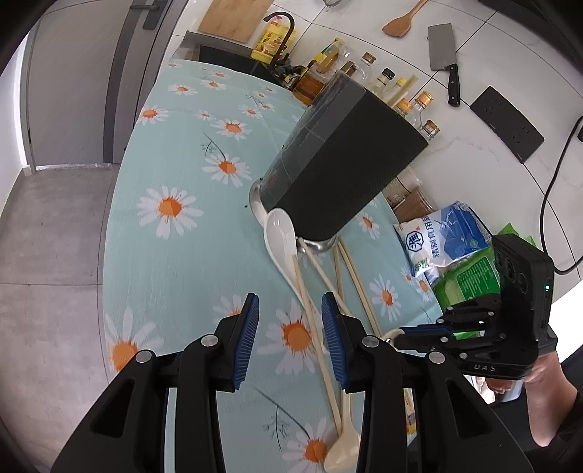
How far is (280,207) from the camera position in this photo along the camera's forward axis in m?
0.213

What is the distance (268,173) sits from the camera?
0.750ft

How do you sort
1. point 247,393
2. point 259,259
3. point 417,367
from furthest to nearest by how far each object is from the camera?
point 259,259 → point 247,393 → point 417,367

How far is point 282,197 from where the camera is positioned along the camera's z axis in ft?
0.683

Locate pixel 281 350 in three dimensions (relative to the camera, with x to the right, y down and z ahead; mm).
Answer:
(-9, 85, 165)

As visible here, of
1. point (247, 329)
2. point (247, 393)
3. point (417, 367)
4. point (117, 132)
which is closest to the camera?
point (417, 367)

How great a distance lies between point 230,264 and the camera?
185mm

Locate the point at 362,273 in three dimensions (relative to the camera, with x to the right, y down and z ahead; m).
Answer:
(0.088, 0.038, 0.274)

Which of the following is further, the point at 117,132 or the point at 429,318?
the point at 117,132

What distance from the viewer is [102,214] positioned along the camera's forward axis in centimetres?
88.9

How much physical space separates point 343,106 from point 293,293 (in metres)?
0.164

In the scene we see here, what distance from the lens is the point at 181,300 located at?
0.146m

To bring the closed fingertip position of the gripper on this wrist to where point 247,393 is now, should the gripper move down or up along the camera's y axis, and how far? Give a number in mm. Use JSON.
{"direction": "down", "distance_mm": 71}

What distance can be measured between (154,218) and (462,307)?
317 millimetres

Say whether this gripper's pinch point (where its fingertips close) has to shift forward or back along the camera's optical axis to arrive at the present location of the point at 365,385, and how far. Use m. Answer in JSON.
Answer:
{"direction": "back", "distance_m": 0.070}

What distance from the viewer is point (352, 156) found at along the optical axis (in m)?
0.161

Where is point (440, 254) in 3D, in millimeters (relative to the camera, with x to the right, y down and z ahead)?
(275, 21, 355)

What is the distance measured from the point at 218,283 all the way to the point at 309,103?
650 millimetres

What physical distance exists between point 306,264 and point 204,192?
0.129 meters

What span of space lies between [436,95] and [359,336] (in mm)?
580

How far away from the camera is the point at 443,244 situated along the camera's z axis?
352 mm

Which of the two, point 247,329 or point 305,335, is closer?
point 247,329

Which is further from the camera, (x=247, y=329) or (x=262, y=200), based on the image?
(x=262, y=200)

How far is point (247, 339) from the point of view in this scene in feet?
0.300

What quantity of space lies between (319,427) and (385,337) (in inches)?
4.08

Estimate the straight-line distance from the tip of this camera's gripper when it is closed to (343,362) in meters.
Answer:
0.065

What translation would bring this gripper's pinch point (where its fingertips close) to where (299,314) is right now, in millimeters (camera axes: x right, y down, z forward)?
(6, 28, 63)
